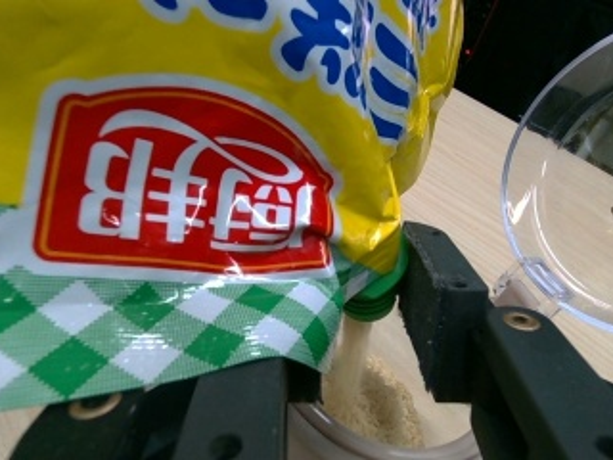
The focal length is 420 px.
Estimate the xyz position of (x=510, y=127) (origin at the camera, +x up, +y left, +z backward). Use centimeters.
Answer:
(12.6, -25.0, -49.6)

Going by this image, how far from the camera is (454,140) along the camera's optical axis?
43.0cm

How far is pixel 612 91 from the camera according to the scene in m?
0.11

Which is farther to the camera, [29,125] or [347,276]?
[347,276]

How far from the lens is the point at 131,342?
0.204 ft

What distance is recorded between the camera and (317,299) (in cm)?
7.3

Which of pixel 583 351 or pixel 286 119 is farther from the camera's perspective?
pixel 583 351

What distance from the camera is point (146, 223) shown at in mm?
64

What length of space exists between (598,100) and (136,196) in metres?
0.12

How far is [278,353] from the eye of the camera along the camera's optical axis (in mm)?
65

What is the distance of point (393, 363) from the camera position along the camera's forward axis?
21.6 cm

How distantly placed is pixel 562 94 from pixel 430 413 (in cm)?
15.3

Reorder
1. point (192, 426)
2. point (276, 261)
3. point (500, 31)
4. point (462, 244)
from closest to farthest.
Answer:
point (192, 426) → point (276, 261) → point (462, 244) → point (500, 31)

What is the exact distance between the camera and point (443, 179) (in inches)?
14.44

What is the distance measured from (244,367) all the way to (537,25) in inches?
85.83

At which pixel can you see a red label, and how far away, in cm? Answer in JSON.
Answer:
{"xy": [181, 181], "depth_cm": 6.6}

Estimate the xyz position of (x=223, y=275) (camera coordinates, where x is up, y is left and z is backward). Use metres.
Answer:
(-0.008, 0.014, -0.071)

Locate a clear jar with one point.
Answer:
(382, 426)
